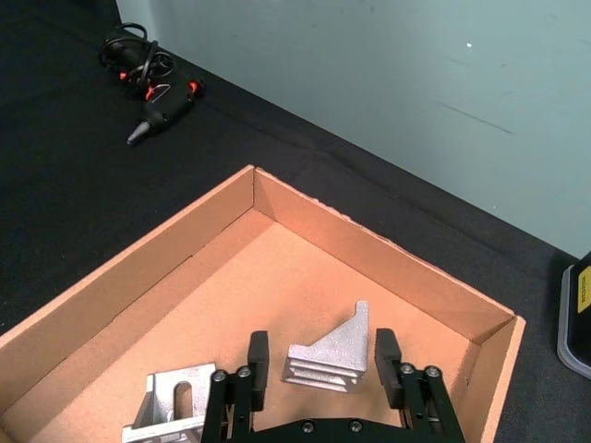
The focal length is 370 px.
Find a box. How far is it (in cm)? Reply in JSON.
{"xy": [257, 256], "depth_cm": 25.8}
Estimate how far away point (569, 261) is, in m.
0.292
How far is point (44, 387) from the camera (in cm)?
18.4
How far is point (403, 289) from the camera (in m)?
0.243
